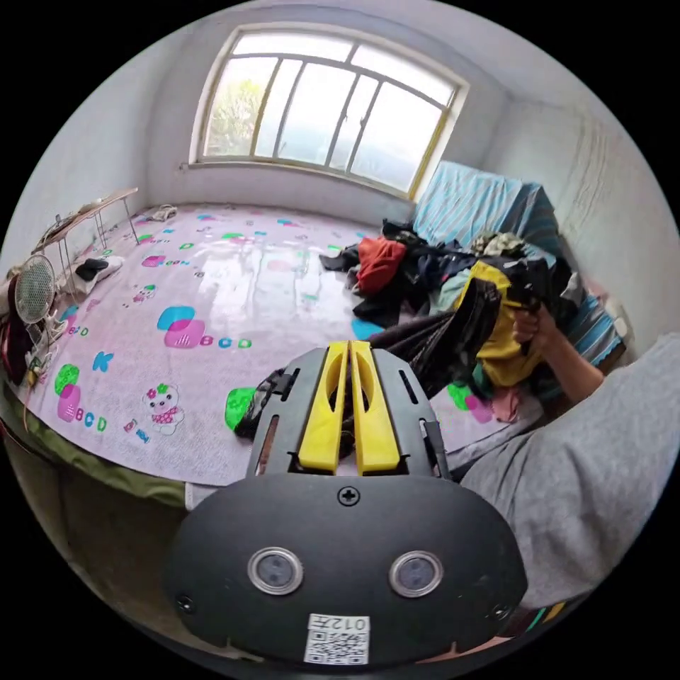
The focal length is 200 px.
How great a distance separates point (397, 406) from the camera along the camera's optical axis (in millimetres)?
80

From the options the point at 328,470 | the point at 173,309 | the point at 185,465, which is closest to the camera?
the point at 328,470

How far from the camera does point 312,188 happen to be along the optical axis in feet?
4.58

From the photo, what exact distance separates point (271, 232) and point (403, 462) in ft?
4.14

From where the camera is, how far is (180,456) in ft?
0.82

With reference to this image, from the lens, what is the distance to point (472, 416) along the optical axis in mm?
503

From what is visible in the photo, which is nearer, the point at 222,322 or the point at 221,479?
the point at 221,479

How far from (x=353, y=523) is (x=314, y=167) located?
2.12 m

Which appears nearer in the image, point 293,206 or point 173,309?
point 173,309

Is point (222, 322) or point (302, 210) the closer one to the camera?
point (222, 322)

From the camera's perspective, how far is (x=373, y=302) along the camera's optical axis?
721mm

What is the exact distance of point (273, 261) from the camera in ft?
2.55

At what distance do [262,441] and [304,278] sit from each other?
0.75m

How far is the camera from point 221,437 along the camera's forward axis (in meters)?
0.30

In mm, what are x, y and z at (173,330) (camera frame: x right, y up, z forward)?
(-444, 42, 416)

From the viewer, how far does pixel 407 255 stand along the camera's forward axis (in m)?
0.82

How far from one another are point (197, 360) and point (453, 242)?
1.21m

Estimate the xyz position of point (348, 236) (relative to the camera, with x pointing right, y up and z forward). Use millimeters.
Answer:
(47, 773, 1296)

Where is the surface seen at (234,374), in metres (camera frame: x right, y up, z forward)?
(-0.234, -0.061, 0.398)

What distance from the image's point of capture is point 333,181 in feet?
4.50

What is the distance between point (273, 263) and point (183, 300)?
1.308ft

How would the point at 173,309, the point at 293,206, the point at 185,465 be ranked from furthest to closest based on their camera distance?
the point at 293,206 → the point at 173,309 → the point at 185,465

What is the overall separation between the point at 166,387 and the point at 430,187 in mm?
2110
